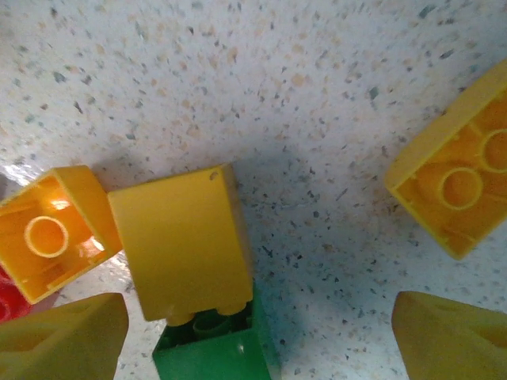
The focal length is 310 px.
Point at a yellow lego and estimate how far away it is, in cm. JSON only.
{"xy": [182, 229], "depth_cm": 8.3}
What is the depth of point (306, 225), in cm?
11.4
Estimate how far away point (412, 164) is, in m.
0.092
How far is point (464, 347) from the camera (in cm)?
6.3
